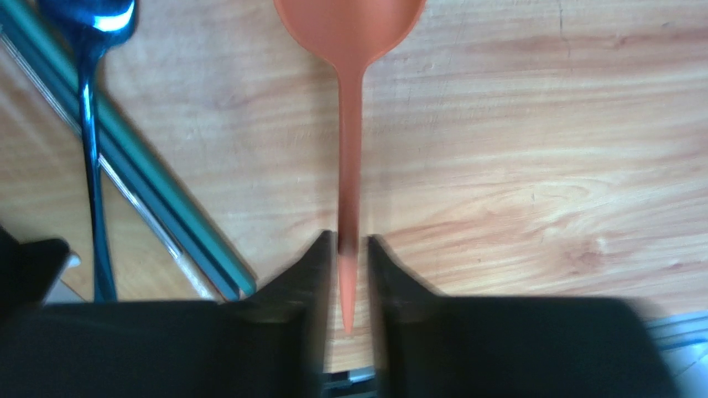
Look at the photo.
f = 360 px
- tcp to the spoon near column 349, row 124 along the approach axis, how far
[inches] A rough figure will do.
- 1 inch
- Gripper pointing at the spoon near column 349, row 124 with under 0.8 inches of offset from its axis?
Options: Yes | No
- No
